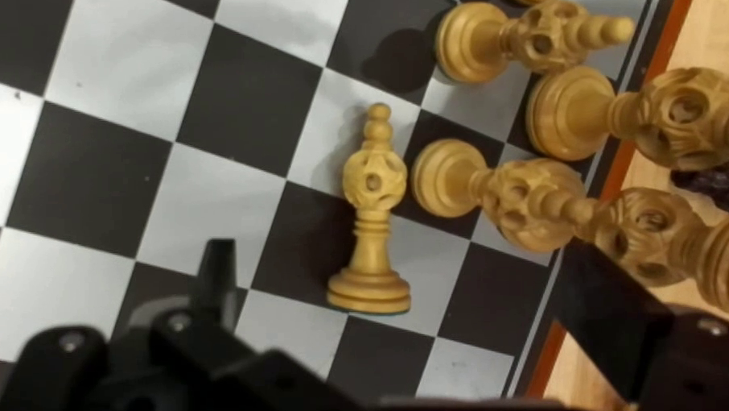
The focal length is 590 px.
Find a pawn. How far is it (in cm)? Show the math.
Position in the image: (545, 39)
Endpoints: (534, 6), (536, 71)
Span in the image = sqrt((536 - 534)^2 + (71 - 6)^2) = 65 px
True span ≈ 1.9 cm
Distance from the camera = focal length * true span / span in the image = 590 * 1.9 / 65 = 17.2 cm
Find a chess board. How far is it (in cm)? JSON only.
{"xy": [146, 53], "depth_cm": 17.9}
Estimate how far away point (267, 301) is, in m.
0.20
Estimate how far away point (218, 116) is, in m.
0.19
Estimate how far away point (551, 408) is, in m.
0.09
